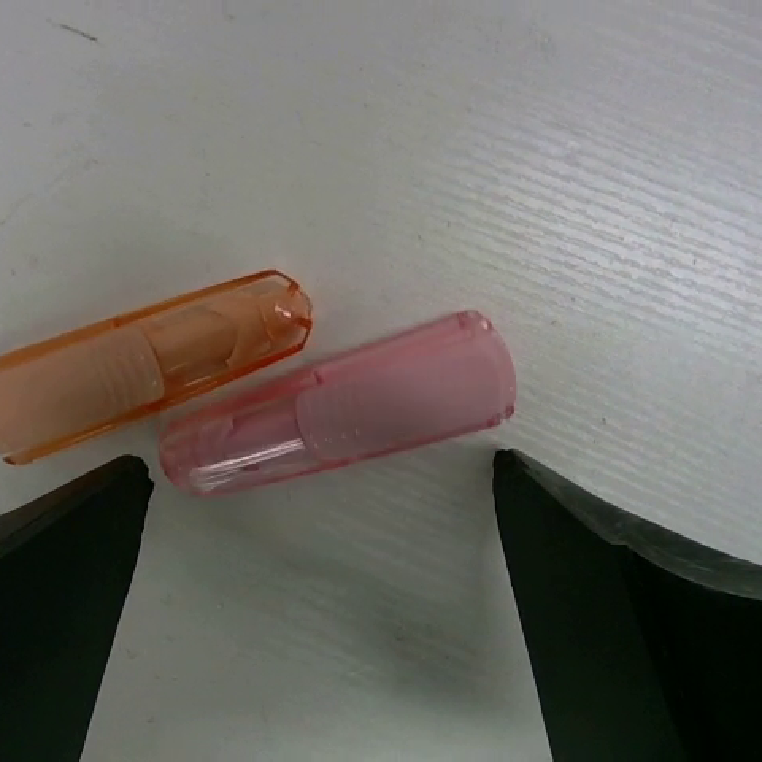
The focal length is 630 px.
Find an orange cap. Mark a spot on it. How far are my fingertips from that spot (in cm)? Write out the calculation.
Where the fingertips would meet: at (319, 467), depth ≈ 14.9 cm
Orange cap: at (64, 389), depth ≈ 14.8 cm
Forward = object depth - fingertip depth = 14.8 - 14.9 = -0.1 cm
Right of the fingertips ≈ -6.1 cm
Down from the fingertips ≈ -1.8 cm
Straight-line distance = sqrt(forward^2 + right^2 + down^2) = sqrt((-0.1)^2 + (-6.1)^2 + (-1.8)^2) = 6.4 cm
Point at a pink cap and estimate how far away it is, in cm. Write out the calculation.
Location: (435, 381)
Edges: (160, 453), (510, 360)
Size in pixels = sqrt((510 - 160)^2 + (453 - 360)^2) = 362 px
True size ≈ 8.7 cm
Distance = focal length * true size / size in pixels = 630 * 8.7 / 362 = 15.1 cm
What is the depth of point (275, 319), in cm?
14.7
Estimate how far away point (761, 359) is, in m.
0.144
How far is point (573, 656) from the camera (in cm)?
9.8
